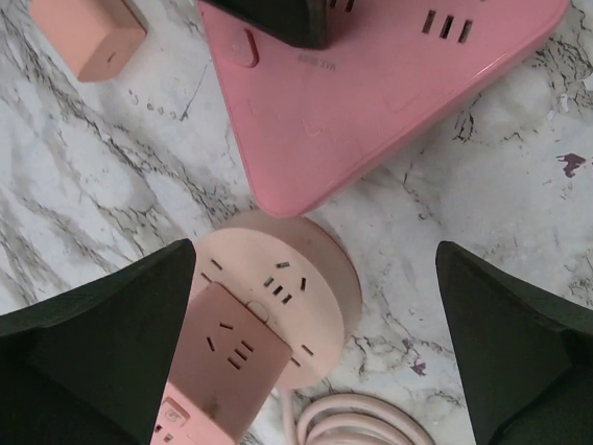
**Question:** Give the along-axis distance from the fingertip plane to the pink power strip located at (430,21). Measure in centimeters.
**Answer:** Around 5.5cm.

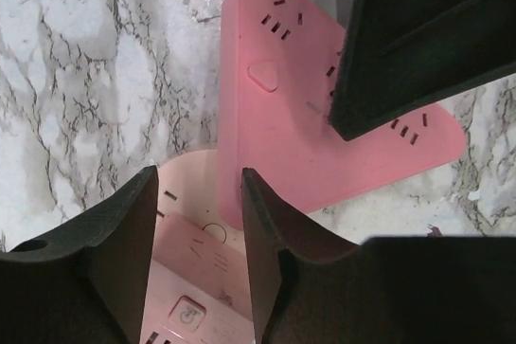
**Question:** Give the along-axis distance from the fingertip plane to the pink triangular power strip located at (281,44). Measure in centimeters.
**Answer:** Around 6.9cm.

